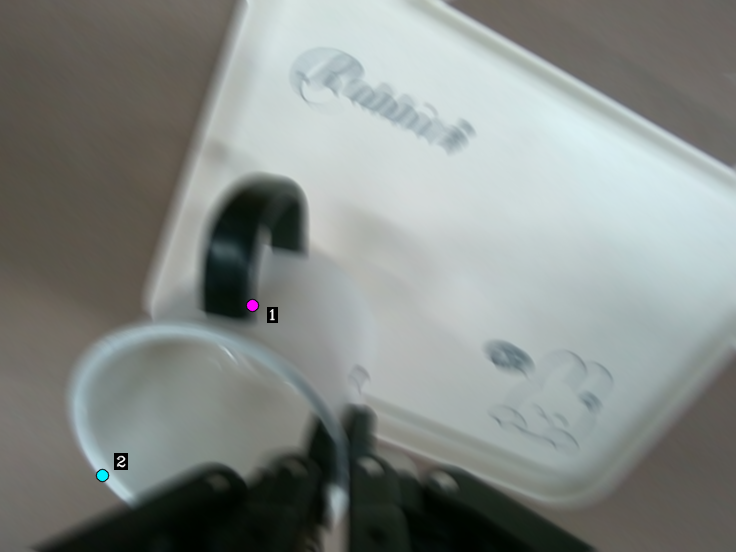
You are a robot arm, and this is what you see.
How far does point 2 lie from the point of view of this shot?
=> 15.5 centimeters.
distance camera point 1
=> 13.3 centimeters.
